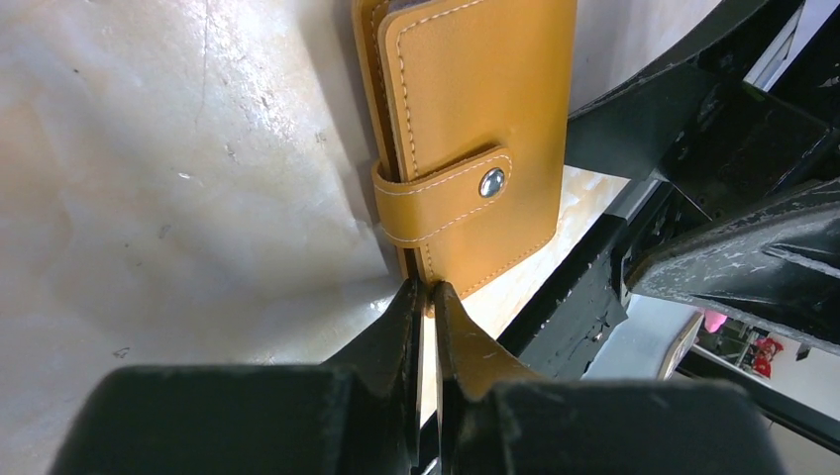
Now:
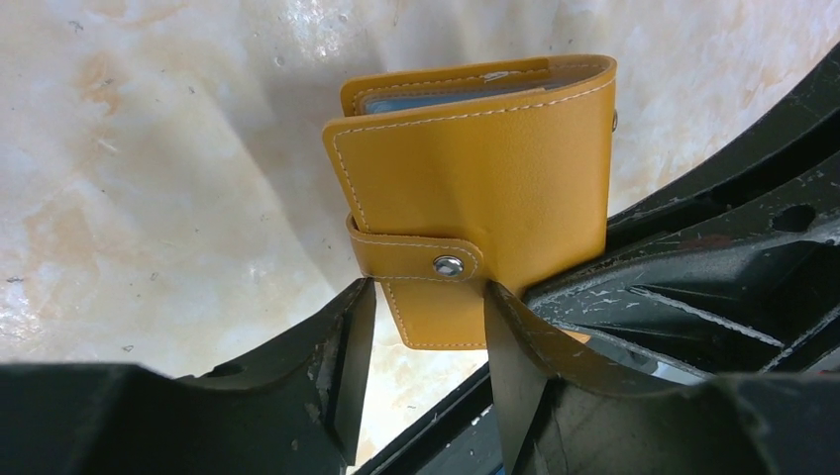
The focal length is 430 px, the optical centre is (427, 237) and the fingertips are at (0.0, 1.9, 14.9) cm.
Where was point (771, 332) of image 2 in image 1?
out of view
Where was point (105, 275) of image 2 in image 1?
[82, 230]
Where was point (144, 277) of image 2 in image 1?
[147, 233]
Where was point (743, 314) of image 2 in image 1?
out of view
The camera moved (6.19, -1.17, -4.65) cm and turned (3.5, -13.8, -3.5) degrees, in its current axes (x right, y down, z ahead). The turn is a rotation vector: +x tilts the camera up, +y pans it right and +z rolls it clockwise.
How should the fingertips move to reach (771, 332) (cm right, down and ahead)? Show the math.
Match in image 1: out of view, so can't triangulate
Depth by eye: about 13.0 cm
Right of the camera: about 10.6 cm
Down from the camera: about 2.9 cm
From the fingertips = (right, down, depth) - fingertips = (10.6, 2.9, 13.0) - (0.0, 1.9, 14.9) = (10.6, 1.0, -1.9) cm
Would the fingertips close on that exact spot? no
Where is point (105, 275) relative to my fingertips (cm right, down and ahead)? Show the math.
Match in image 1: (82, 230)
Lens distortion: small
Corrected for the turn = (82, 230) rotated by (-3.5, 13.8, 3.5) degrees = (227, 240)
Disparity in x = 227 - 105 = 122 px
Pixels from centre = 227 - 427 = -200 px
Depth = (focal length * move right - pixels from centre * move ahead) / disparity = (430 * 6.19 - (-200) * (-4.65)) / 122 = (2661.7 - 930) / 122 = 1731.7 / 122 = 14.2 cm
Right of the camera: about -10.8 cm
Down from the camera: about 1.3 cm
From the fingertips = (right, down, depth) - fingertips = (-10.8, 1.3, 14.2) - (0.0, 1.9, 14.9) = (-10.8, -0.6, -0.7) cm
Would the fingertips close on that exact spot? no
